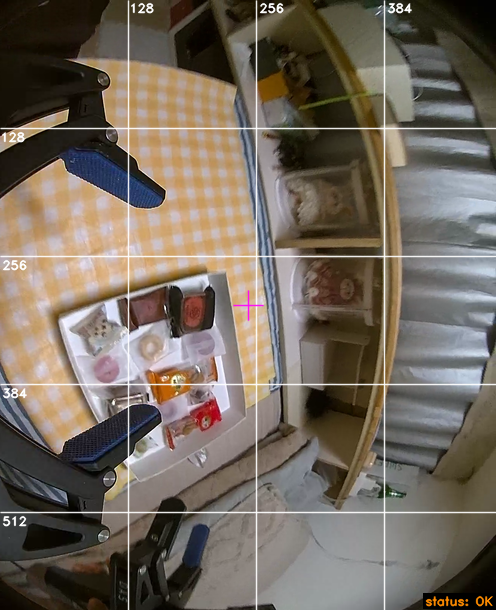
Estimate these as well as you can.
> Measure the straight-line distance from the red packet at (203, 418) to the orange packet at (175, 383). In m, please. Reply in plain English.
Straight-line distance, the red packet at (203, 418) to the orange packet at (175, 383): 0.114 metres.
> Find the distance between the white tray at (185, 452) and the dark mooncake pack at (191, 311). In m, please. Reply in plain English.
In the real scene, the white tray at (185, 452) and the dark mooncake pack at (191, 311) are separated by 0.278 metres, point to point.
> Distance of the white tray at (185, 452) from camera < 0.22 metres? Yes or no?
no
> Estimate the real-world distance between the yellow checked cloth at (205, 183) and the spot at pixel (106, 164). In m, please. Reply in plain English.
The yellow checked cloth at (205, 183) and the spot at pixel (106, 164) are 0.367 metres apart.
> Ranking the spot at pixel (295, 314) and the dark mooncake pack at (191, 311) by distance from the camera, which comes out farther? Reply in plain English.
In terms of distance to the camera, between the spot at pixel (295, 314) and the dark mooncake pack at (191, 311) the larger belongs to the spot at pixel (295, 314).
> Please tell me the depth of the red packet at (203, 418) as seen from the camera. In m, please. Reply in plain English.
The red packet at (203, 418) sits 0.437 metres from the camera.
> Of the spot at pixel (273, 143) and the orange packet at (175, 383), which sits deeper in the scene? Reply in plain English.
Between the spot at pixel (273, 143) and the orange packet at (175, 383), the one lying at greater depth is the spot at pixel (273, 143).
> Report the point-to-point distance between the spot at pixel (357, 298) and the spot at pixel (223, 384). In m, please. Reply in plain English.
The direct distance between the spot at pixel (357, 298) and the spot at pixel (223, 384) works out to 0.361 metres.
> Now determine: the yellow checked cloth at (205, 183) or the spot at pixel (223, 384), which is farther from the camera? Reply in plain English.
Of the yellow checked cloth at (205, 183) and the spot at pixel (223, 384), the one sitting further away is the spot at pixel (223, 384).
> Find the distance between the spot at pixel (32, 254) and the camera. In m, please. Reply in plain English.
The estimated depth of the spot at pixel (32, 254) from the camera is 0.225 metres.
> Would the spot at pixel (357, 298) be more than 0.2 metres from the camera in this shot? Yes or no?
yes
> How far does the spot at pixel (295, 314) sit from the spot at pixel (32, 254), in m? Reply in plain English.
The Euclidean distance from the spot at pixel (32, 254) to the spot at pixel (295, 314) measures 0.598 metres.
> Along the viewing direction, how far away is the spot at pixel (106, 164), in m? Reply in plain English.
The spot at pixel (106, 164) appears at a camera distance of 0.063 metres.
